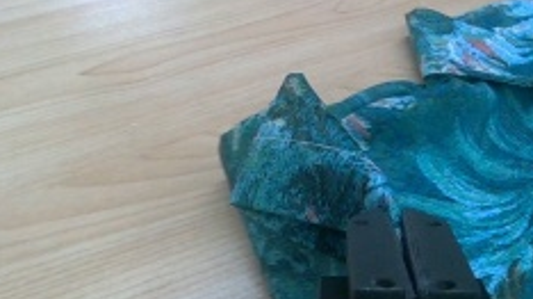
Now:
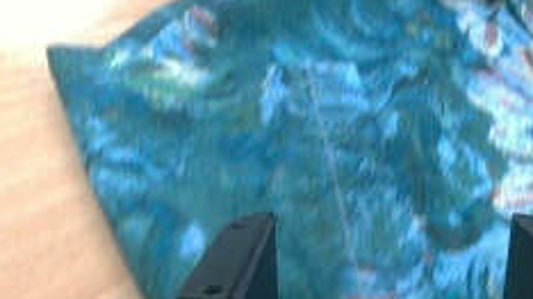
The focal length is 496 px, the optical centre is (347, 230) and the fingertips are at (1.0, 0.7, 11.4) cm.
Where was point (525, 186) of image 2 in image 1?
out of view
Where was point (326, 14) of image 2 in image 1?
[467, 128]
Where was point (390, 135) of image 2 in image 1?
[525, 270]
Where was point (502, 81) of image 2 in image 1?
out of view
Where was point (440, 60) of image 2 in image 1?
out of view
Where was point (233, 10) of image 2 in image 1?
[386, 119]
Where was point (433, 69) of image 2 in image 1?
out of view
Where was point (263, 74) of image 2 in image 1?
[407, 185]
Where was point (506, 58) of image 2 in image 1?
out of view
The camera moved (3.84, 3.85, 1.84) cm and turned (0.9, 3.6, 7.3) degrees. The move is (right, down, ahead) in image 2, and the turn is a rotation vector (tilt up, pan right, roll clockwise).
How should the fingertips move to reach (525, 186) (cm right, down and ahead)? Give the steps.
Same point in image 1: out of view, so can't triangulate
Estimated depth ≈ 16.1 cm
Right of the camera = (x − centre x) × depth ÷ focal length = (525 − 347) × 16.1 ÷ 496 = 5.8 cm
Down from the camera = (y − centre y) × depth ÷ focal length = (186 − 230) × 16.1 ÷ 496 = -1.4 cm
Offset = (right, down, depth) − fingertips = (5.8, -1.4, 16.1) − (1.0, 0.7, 11.4) = (4.8, -2.1, 4.7) cm
If I closed now, would that point be between the fingertips? no
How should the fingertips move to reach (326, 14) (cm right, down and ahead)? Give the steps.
Same point in image 1: (467, 128)
Lens distortion: small
Without the rotation = (467, 128) rotated by (-0.9, -3.6, -7.3) degrees = (421, 125)
Shift in y = 125 − 14 = 111 px
Pixels from centre = 125 − 230 = -105 px
Depth = (focal length × move down − pixels from centre × move ahead) ÷ shift = (496 × 3.85 − (-105) × 1.84) ÷ 111 = (1909.6 − (-193.2)) ÷ 111 = 2102.8 ÷ 111 = 18.9 cm
Right of the camera = (x − centre x) × depth ÷ focal length = (326 − 347) × 18.9 ÷ 496 = -0.8 cm
Down from the camera = (y − centre y) × depth ÷ focal length = (14 − 230) × 18.9 ÷ 496 = -8.2 cm
Offset = (right, down, depth) − fingertips = (-0.8, -8.2, 18.9) − (1.0, 0.7, 11.4) = (-1.8, -8.9, 7.5) cm
If I closed now, would that point be between the fingertips? no
